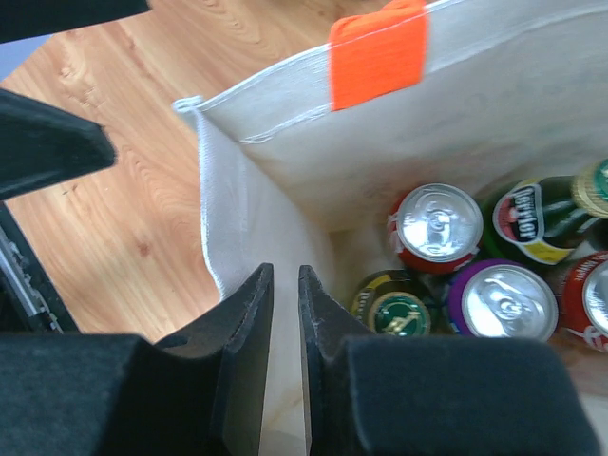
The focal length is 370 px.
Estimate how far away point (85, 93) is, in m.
0.479
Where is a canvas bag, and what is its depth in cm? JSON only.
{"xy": [476, 95], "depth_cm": 17.8}
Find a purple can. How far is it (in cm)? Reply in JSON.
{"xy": [497, 298], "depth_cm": 23.6}
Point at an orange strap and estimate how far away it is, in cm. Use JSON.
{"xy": [376, 47], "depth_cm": 14.3}
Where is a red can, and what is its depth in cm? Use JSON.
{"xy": [435, 223], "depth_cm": 24.7}
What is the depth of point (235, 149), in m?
0.164
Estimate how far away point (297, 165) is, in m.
0.201
